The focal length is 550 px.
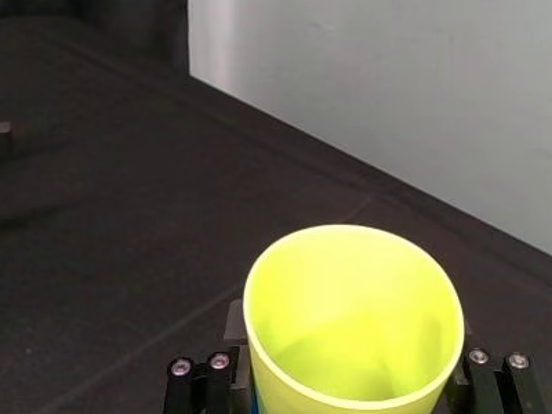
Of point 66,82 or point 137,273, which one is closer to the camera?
point 137,273

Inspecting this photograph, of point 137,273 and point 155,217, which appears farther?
point 155,217

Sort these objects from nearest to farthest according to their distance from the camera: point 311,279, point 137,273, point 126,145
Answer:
1. point 311,279
2. point 137,273
3. point 126,145

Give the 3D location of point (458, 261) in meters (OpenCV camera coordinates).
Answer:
(0.127, 0.038, 0.370)

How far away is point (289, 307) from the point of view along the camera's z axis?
0.587 feet

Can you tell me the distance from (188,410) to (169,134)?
0.379 m

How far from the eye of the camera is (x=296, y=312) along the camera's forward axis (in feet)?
0.594

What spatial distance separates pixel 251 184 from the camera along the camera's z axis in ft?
1.440

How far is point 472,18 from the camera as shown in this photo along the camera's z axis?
0.625 meters

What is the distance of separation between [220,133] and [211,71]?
56.6 centimetres

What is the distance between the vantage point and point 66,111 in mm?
526

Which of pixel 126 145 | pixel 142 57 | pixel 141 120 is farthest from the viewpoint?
pixel 142 57

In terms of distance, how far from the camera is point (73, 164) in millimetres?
446

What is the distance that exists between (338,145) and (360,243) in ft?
2.312

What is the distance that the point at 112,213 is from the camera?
1.298 ft

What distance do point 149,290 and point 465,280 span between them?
203 millimetres

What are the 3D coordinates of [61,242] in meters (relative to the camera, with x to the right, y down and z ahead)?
(-0.141, 0.023, 0.366)

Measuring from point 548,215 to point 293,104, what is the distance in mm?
441

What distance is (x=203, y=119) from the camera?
529 mm

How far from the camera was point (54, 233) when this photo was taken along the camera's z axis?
0.372 m

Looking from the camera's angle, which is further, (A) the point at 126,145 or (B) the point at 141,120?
(B) the point at 141,120

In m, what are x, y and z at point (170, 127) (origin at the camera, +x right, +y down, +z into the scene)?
(-0.097, -0.074, 0.510)

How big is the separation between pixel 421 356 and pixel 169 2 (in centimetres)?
79.0
